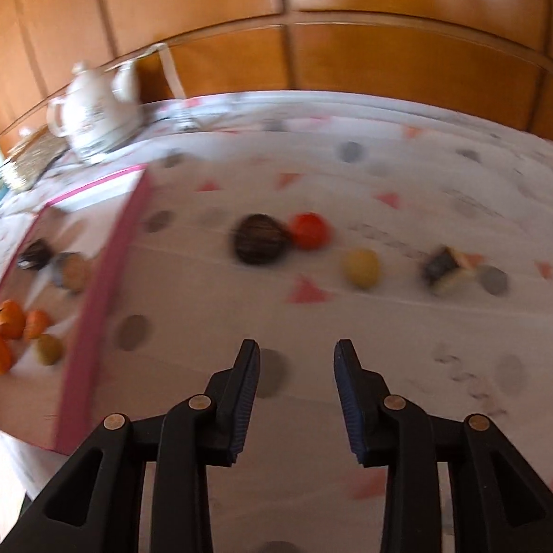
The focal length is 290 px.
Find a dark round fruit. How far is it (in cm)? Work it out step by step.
Pixel: (261, 240)
Opposite edges: (245, 262), (275, 220)
Span in pixels = √((275 − 245)² + (262 − 220)²) = 52 px
Actual span ≈ 3.9 cm
Depth = focal length × actual span ÷ span in pixels = 290 × 3.9 ÷ 52 = 21.8 cm
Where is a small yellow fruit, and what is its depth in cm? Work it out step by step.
Pixel: (361, 263)
Opposite edges: (361, 248), (361, 288)
Span in pixels = 288 − 248 = 40 px
Actual span ≈ 2.7 cm
Depth = focal length × actual span ÷ span in pixels = 290 × 2.7 ÷ 40 = 19.6 cm
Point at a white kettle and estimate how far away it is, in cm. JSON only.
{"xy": [100, 111], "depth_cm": 34.7}
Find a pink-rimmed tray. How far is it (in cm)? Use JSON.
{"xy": [85, 228], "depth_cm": 26.9}
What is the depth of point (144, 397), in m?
0.153
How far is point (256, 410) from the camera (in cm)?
14.9
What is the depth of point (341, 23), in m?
0.291
